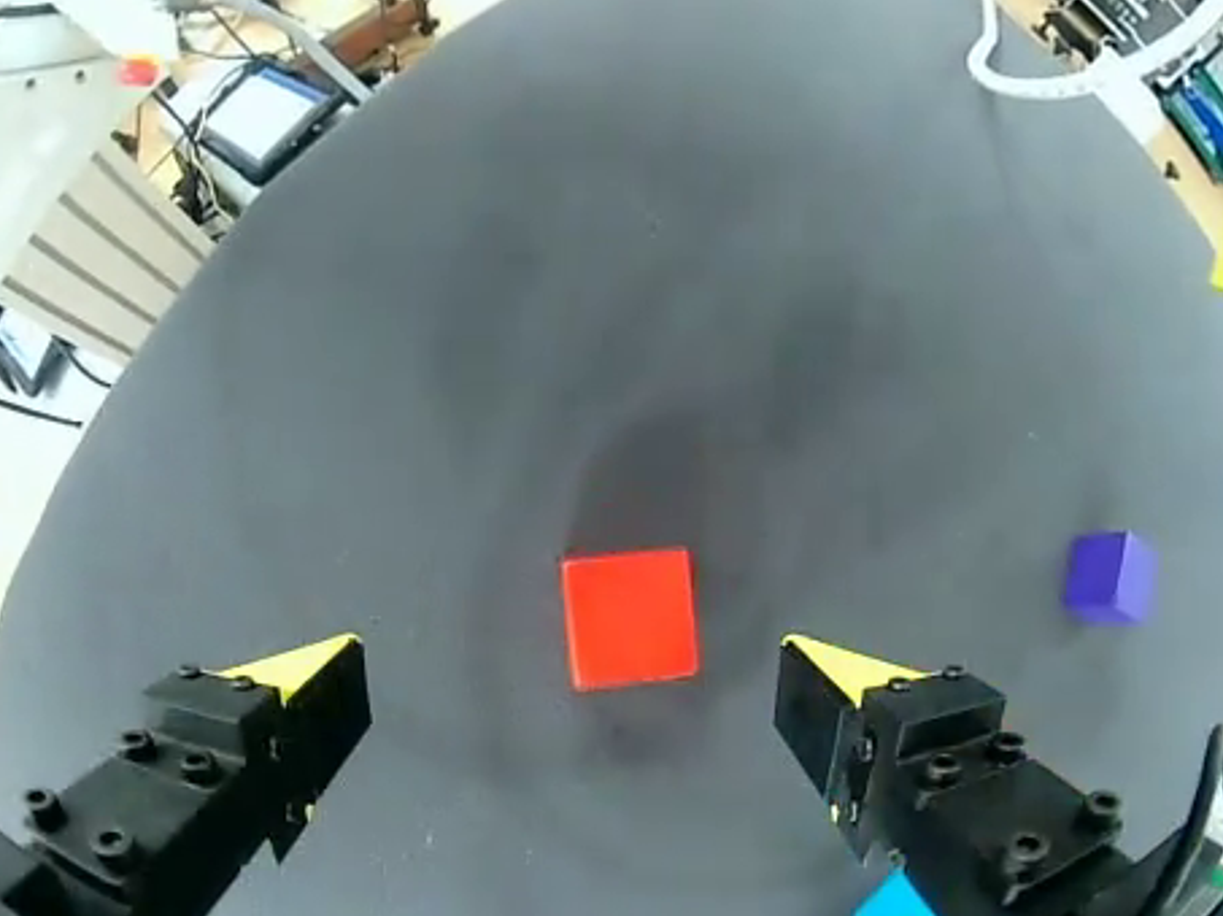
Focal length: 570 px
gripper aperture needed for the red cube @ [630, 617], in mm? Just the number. 30
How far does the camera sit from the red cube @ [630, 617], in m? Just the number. 0.126
